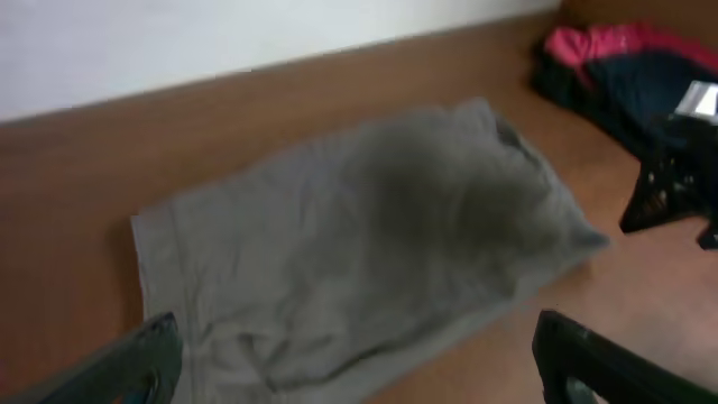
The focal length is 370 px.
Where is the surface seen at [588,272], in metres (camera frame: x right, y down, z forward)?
(0.274, 0.083, 0.433)

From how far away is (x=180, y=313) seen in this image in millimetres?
320

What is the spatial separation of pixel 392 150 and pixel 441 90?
22.8 centimetres

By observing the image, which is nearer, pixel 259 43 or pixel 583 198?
pixel 583 198

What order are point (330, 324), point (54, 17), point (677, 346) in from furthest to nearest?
point (54, 17), point (677, 346), point (330, 324)

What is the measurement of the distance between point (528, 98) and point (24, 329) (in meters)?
0.754

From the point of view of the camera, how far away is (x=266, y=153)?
0.501 metres

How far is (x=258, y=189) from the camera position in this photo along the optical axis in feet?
1.380

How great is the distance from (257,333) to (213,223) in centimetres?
12.8

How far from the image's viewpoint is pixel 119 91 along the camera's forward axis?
538 mm

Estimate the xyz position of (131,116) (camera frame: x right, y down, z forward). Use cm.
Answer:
(-32.8, -12.5, 52.0)

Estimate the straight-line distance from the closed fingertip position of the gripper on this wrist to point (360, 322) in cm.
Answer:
25.5

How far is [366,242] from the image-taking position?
1.292ft

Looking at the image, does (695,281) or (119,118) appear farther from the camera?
(119,118)

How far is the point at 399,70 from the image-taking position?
0.665 metres

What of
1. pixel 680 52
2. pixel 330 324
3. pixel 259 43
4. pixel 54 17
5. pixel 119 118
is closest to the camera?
pixel 330 324

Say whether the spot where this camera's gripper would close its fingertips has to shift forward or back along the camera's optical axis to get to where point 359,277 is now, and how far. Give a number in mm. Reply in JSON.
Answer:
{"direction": "forward", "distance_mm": 271}

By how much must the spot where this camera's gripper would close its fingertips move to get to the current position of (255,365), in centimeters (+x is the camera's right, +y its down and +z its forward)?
(-8.7, 10.3, 21.1)

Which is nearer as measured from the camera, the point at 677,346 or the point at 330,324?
the point at 330,324

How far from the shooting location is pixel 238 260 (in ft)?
1.188

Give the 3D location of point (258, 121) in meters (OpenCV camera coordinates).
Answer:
(-0.150, -0.120, 0.539)

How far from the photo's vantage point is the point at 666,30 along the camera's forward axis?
0.770 metres

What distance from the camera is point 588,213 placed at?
491 mm

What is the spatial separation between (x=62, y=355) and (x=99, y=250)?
10.8 cm

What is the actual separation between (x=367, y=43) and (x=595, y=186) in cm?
47.1

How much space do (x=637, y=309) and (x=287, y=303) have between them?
15.34 inches

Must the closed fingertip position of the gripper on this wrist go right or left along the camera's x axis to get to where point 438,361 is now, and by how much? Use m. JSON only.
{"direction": "right", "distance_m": 0.077}
